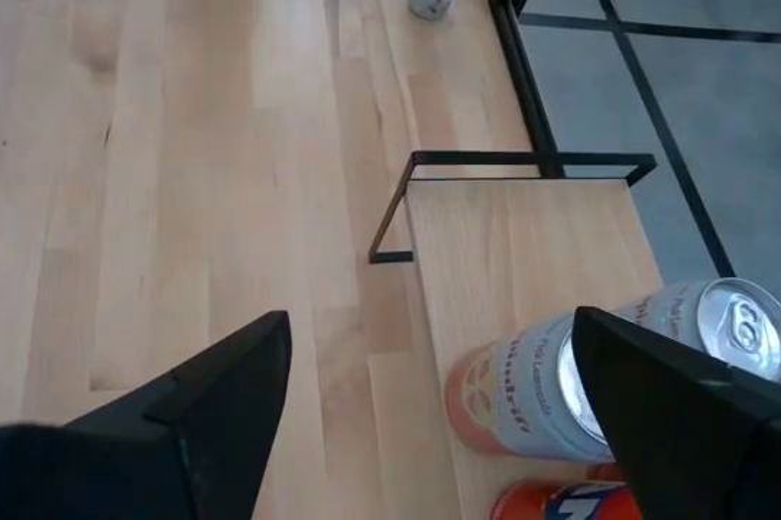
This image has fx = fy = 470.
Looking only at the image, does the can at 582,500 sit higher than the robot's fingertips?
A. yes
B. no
B
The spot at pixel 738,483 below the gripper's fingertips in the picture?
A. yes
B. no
A
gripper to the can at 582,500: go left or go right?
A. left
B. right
B
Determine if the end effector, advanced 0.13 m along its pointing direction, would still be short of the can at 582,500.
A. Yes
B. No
B
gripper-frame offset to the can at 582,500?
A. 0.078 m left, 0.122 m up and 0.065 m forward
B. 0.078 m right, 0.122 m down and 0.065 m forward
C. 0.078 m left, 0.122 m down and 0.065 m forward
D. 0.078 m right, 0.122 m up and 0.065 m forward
B
